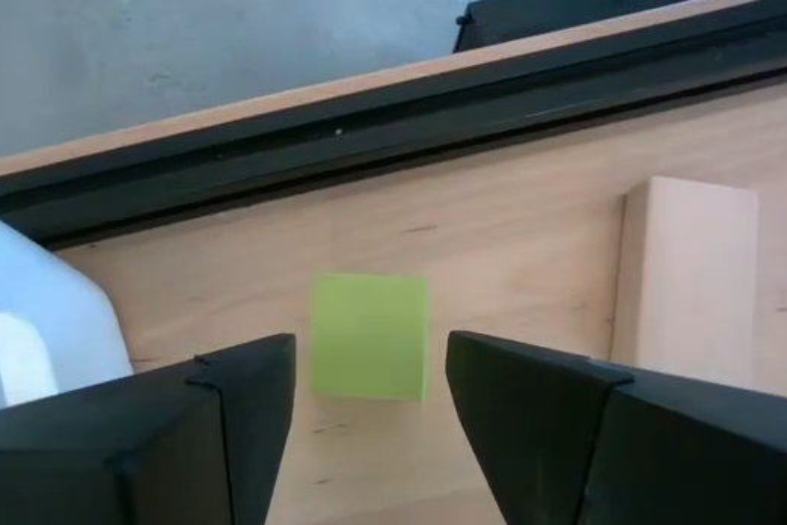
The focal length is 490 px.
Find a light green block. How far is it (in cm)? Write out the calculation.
Position in the image: (367, 335)
Edge pixels: (366, 397), (369, 275)
Span in the image = sqrt((369 - 366)^2 + (397 - 275)^2) = 122 px
Real span ≈ 3.0 cm
Depth = focal length * real span / span in the image = 490 * 3.0 / 122 = 12.0 cm
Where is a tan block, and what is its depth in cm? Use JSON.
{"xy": [688, 279], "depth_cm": 13.7}
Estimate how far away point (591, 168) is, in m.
0.151
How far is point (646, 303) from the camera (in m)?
0.140
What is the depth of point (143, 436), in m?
0.045
